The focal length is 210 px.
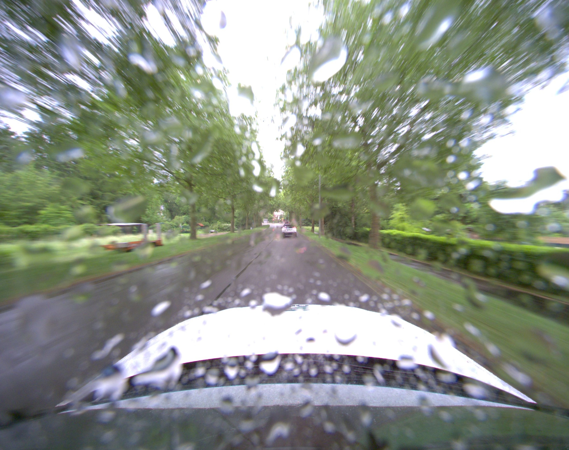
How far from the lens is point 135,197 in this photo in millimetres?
51310

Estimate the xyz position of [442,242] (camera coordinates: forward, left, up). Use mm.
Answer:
(14659, -10638, -1299)

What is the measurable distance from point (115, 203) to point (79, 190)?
19.0 ft

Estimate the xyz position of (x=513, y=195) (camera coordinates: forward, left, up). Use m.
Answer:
(16.26, -17.20, 2.16)

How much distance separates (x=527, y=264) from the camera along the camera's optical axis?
30.3 ft

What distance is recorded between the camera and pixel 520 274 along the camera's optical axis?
9.60 metres

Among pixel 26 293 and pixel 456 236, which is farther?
pixel 456 236

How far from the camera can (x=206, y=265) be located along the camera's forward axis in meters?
7.83

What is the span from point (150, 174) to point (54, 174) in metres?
34.0

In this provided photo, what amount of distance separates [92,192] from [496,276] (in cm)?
5420

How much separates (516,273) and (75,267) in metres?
17.5

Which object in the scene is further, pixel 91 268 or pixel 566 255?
pixel 566 255

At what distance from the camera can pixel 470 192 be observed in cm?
3157

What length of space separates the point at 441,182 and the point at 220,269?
615 inches

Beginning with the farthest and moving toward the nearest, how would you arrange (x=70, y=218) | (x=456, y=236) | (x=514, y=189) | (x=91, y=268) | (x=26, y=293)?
(x=70, y=218) → (x=514, y=189) → (x=456, y=236) → (x=91, y=268) → (x=26, y=293)

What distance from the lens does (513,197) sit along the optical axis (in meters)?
16.4

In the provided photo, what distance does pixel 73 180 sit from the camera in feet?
118

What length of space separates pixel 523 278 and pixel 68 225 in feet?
132

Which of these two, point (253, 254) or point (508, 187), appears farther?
point (508, 187)

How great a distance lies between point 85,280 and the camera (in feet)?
18.7

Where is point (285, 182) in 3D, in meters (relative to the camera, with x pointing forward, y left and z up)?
(27.02, 0.45, 5.20)

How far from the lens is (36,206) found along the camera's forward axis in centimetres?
3453

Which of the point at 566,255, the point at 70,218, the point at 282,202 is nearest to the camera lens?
the point at 566,255
